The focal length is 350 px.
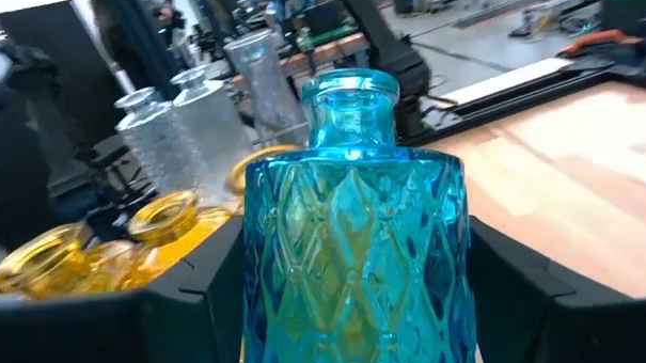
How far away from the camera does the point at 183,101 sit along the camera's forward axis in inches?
12.65

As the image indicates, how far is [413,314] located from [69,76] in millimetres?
3629

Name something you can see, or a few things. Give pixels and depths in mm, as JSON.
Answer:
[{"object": "teal diamond-cut vase", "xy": [353, 261], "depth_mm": 75}]

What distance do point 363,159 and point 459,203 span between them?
0.03 metres

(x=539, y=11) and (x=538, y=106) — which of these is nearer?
(x=538, y=106)

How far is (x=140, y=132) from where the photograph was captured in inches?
12.72

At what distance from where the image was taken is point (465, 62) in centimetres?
334.3

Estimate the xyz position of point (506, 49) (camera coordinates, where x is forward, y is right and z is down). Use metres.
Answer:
(3.290, 1.733, -1.244)

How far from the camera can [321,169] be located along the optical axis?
0.253 ft

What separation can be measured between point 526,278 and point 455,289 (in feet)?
0.06

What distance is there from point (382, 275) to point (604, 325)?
3.7 cm

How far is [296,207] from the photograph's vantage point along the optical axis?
79mm

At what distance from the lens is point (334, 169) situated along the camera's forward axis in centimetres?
7.6

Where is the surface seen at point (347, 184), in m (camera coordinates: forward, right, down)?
(0.076, 0.005, 0.001)

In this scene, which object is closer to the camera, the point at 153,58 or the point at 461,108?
the point at 153,58

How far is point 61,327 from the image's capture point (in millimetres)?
40

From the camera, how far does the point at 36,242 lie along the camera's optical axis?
7.51 inches
